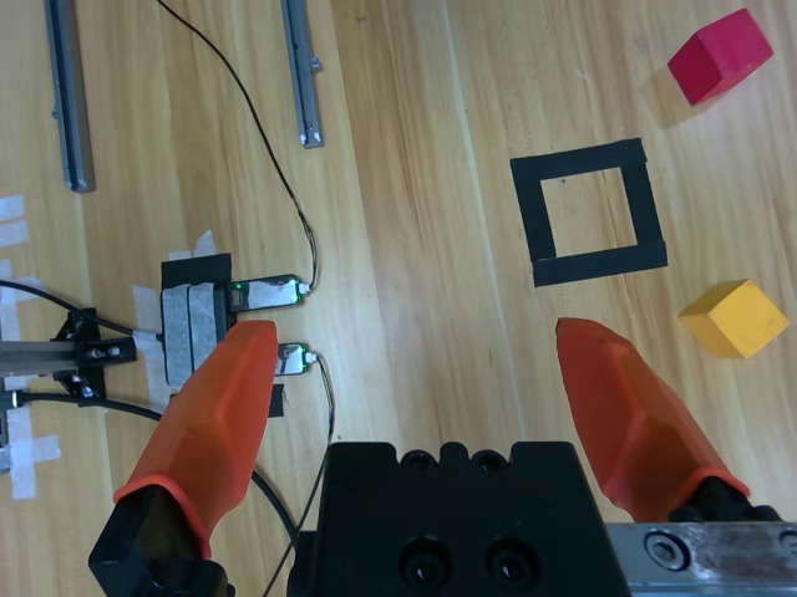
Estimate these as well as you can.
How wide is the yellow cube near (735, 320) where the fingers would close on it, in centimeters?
5.0 centimeters

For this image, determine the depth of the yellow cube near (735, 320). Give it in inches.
12.8 inches

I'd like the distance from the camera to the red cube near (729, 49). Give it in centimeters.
33.8 centimeters

